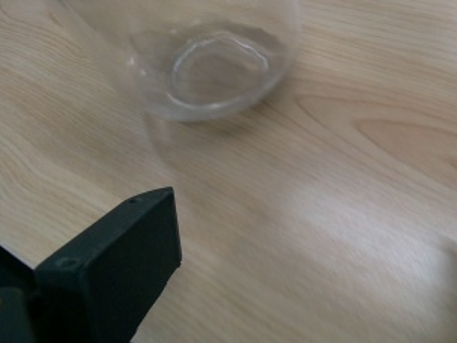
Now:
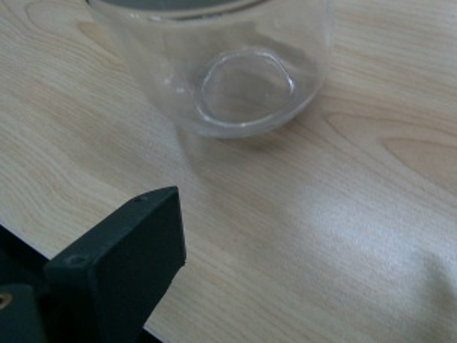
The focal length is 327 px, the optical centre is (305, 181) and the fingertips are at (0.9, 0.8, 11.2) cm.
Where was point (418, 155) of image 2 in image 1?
[392, 137]
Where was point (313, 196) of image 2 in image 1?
[281, 180]
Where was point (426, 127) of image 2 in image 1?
[401, 108]
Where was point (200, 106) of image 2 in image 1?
[169, 90]
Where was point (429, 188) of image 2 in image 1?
[402, 170]
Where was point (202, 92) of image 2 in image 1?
[172, 78]
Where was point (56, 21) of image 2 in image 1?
[27, 11]
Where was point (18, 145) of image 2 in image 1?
out of view
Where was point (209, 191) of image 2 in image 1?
[175, 177]
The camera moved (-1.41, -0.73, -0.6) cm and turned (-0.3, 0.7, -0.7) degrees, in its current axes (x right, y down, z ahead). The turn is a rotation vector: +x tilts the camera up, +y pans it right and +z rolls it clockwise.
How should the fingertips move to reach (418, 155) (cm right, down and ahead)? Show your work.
Match in image 1: (392, 137)
Lens distortion: small
Corrected for the turn = (392, 137) rotated by (0.3, -0.7, 0.7) degrees = (388, 136)
Shift in x = 388 - 418 = -30 px
Pixels from centre = 388 - 305 = 83 px
Depth = (focal length × move right - pixels from centre × move ahead) / shift = (327 × (-1.41) - 83 × (-0.6)) / (-30) = (-461.07 - (-49.8)) / (-30) = -411.27 / (-30) = 13.7 cm
Right of the camera = (x - centre x) × depth / focal length = (418 - 305) × 13.7 / 327 = 4.7 cm
Down from the camera = (y - centre y) × depth / focal length = (155 - 181) × 13.7 / 327 = -1.1 cm
Offset = (right, down, depth) - fingertips = (4.7, -1.1, 13.7) - (0.9, 0.8, 11.2) = (3.8, -1.9, 2.5) cm
Is that point where the fingertips would close? no
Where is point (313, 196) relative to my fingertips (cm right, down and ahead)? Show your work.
Match in image 1: (281, 180)
Lens distortion: small
Corrected for the turn = (281, 180) rotated by (0.3, -0.7, 0.7) degrees = (277, 178)
Shift in x = 277 - 313 = -36 px
Pixels from centre = 277 - 305 = -28 px
Depth = (focal length × move right - pixels from centre × move ahead) / shift = (327 × (-1.41) - (-28) × (-0.6)) / (-36) = (-461.07 - 16.8) / (-36) = -477.87 / (-36) = 13.3 cm
Right of the camera = (x - centre x) × depth / focal length = (313 - 305) × 13.3 / 327 = 0.3 cm
Down from the camera = (y - centre y) × depth / focal length = (196 - 181) × 13.3 / 327 = 0.6 cm
Offset = (right, down, depth) - fingertips = (0.3, 0.6, 13.3) - (0.9, 0.8, 11.2) = (-0.6, -0.2, 2.1) cm
Is that point where the fingertips would close? no
